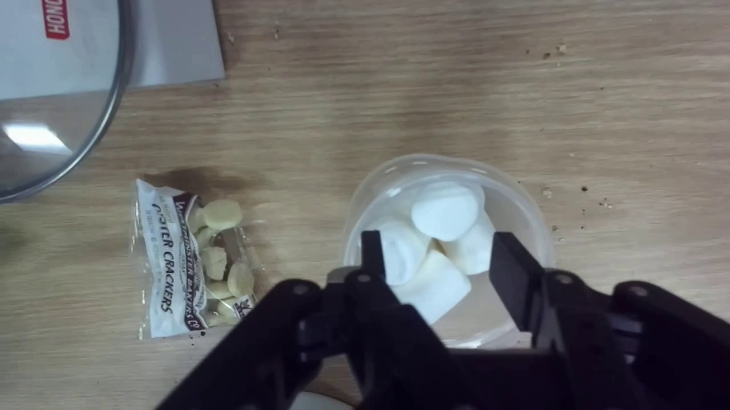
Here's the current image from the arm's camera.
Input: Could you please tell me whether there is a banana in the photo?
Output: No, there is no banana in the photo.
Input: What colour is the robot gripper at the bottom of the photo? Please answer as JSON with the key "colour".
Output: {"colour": "black"}
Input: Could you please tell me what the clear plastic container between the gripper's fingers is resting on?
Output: The clear plastic container is resting on a wooden surface.
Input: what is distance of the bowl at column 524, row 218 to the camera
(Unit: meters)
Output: 0.18
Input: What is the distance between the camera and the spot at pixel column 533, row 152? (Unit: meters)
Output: 0.23
